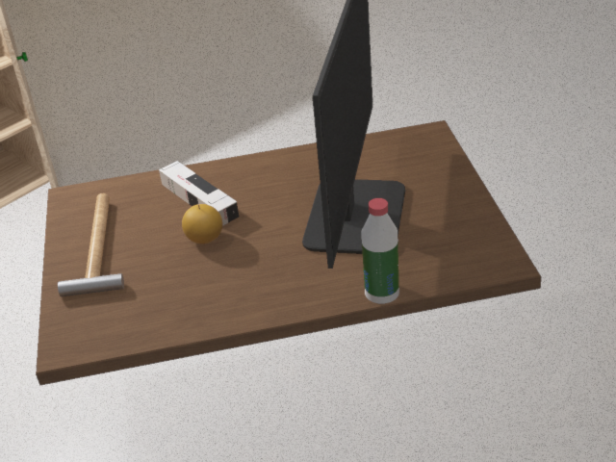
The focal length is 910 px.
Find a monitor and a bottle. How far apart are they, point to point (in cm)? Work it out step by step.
Monitor: at (345, 141), depth ~ 151.7 cm
Bottle: at (380, 254), depth ~ 145.1 cm
Offset across the image ~ 19.3 cm
Depth offset = 151.7 - 145.1 = 6.6 cm
Straight-line distance = sqrt(offset across the image**2 + depth offset**2) = sqrt(19.3**2 + 6.6**2) = 20.4 cm
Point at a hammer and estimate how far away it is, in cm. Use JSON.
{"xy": [94, 259], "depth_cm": 163.4}
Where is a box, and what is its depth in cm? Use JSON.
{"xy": [197, 191], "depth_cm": 175.5}
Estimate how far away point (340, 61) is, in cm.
143.3
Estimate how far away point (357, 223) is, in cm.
167.6
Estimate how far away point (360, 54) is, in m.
1.642
